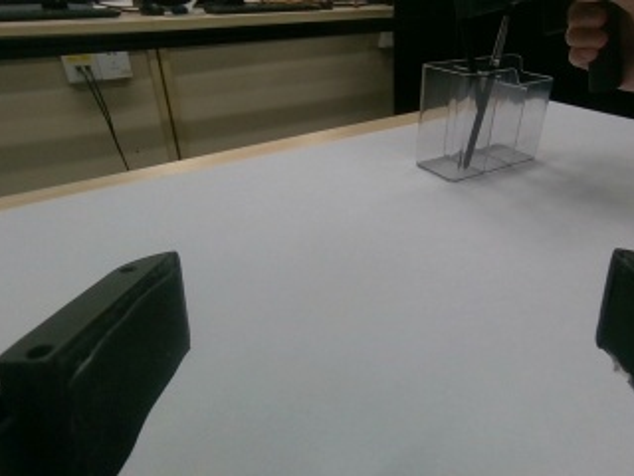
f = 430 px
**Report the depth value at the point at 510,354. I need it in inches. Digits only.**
8.6

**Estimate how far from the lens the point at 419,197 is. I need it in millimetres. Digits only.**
381

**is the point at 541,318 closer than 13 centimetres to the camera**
No

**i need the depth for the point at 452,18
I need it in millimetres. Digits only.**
1280

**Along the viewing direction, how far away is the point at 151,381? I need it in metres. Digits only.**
0.080

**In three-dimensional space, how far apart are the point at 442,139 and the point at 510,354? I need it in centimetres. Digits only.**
24.4

